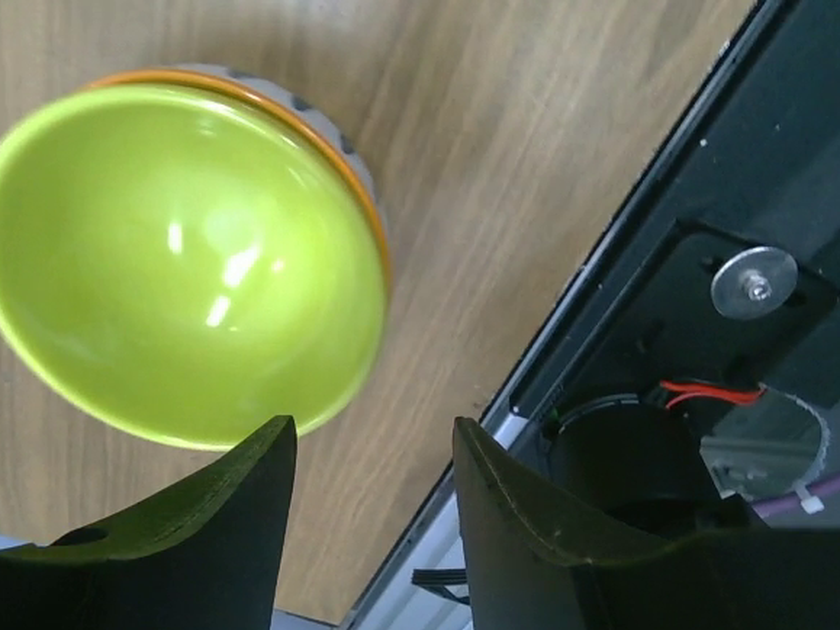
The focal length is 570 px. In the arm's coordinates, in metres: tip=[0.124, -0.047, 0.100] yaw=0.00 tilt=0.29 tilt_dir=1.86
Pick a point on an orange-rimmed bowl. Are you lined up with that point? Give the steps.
Orange-rimmed bowl: at (357, 167)
Where the gripper would land: (400, 272)
Gap right in the picture ≈ -0.007 m
Gap up in the picture ≈ 0.054 m
Picture right, in the arm's axes = (cos(yaw), sin(yaw)) = (cos(0.00), sin(0.00)) = (1.000, 0.000)
Picture up, in the arm's axes = (-sin(yaw), cos(yaw)) = (0.000, 1.000)
Move = gap right · picture right + gap up · picture up = -0.007 · (1.000, 0.000) + 0.054 · (0.000, 1.000) = (-0.007, 0.054) m
Goal = tip + move = (0.124, -0.047) + (-0.007, 0.054) = (0.117, 0.007) m
Length of the move = √((-0.007)² + 0.054²) = 0.054 m
Lined up (within 0.02 m)? 0.054 ≥ 0.02, so no
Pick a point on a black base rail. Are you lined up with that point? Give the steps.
Black base rail: at (713, 218)
Where the gripper would land: (400, 272)
Gap right in the picture ≈ 0.114 m
Gap up in the picture ≈ 0.024 m
Picture right, in the arm's axes = (cos(yaw), sin(yaw)) = (cos(0.00), sin(0.00)) = (1.000, 0.000)
Picture up, in the arm's axes = (-sin(yaw), cos(yaw)) = (0.000, 1.000)
Move = gap right · picture right + gap up · picture up = 0.114 · (1.000, 0.000) + 0.024 · (0.000, 1.000) = (0.114, 0.024) m
Goal = tip + move = (0.124, -0.047) + (0.114, 0.024) = (0.238, -0.023) m
Length of the move = √(0.114² + 0.024²) = 0.116 m
Lined up (within 0.02 m)? 0.116 ≥ 0.02, so no
